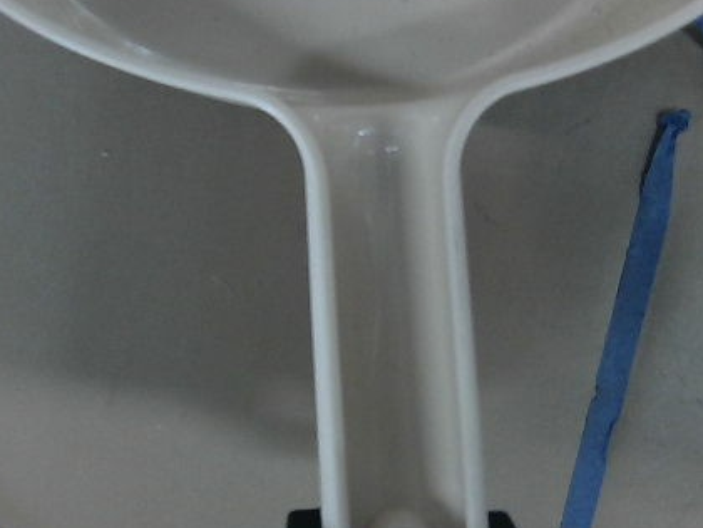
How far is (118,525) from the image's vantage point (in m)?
0.243

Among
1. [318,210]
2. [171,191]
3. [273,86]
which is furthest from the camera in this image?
[171,191]

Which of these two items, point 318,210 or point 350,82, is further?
point 350,82

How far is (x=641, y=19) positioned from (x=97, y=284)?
16.5cm

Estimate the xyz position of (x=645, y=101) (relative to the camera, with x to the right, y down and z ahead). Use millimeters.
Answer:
(86, -48, 231)

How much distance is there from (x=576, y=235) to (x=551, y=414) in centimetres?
5.6

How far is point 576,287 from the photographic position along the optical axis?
0.777ft

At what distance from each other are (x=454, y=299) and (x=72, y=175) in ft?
0.433

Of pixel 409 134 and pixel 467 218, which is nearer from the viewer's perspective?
pixel 409 134

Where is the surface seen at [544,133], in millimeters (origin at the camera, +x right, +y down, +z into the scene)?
(57, -38, 231)

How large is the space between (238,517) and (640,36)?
17.9cm

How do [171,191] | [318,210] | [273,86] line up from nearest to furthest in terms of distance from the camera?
[318,210] < [273,86] < [171,191]

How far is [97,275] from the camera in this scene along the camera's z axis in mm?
234

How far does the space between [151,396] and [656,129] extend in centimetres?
17.2

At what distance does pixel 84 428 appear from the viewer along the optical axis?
0.785ft

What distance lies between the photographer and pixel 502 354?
0.239 meters

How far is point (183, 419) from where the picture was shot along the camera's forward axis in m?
0.240

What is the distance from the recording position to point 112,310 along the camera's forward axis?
0.235 meters

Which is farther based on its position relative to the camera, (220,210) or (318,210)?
(220,210)

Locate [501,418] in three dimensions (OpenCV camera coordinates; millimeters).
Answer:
(47, 48, 242)

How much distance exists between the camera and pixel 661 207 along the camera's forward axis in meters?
0.234

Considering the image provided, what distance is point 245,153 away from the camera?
230 mm

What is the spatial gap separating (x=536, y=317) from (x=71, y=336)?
14.2 centimetres
